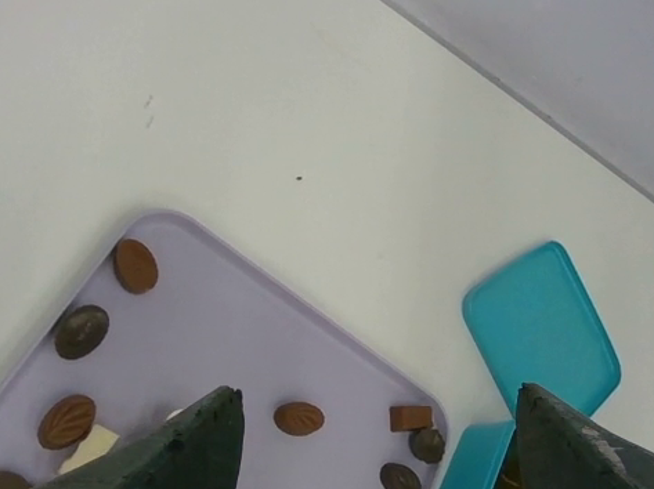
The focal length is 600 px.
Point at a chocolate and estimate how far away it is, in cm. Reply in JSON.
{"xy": [80, 330], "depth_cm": 35.5}
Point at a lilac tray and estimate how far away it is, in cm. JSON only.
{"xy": [219, 328], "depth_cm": 42.6}
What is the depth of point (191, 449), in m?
0.11
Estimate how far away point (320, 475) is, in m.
0.45
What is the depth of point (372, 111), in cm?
56.4
